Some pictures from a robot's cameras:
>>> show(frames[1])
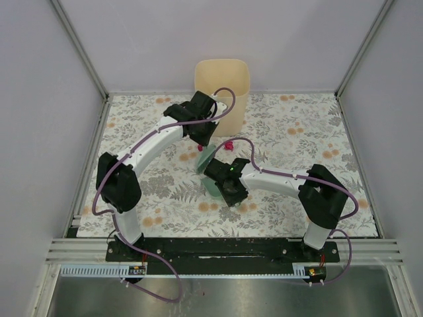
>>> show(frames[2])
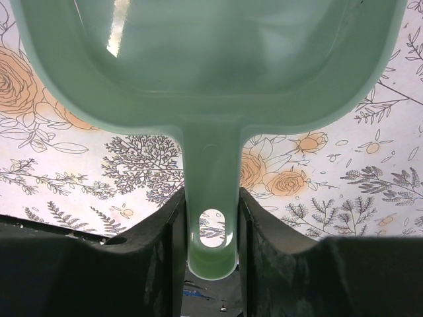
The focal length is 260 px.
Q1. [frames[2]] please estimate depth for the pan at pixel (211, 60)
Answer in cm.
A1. 12.5 cm

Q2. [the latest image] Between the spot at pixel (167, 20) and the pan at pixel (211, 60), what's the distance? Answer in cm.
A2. 2.7 cm

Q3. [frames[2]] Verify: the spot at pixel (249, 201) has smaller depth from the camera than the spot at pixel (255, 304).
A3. no

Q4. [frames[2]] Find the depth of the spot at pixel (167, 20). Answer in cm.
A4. 11.7 cm

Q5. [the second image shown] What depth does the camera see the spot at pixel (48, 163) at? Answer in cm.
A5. 16.8 cm

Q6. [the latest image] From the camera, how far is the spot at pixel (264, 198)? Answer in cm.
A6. 20.6 cm

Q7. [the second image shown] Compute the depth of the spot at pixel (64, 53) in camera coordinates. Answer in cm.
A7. 10.7 cm

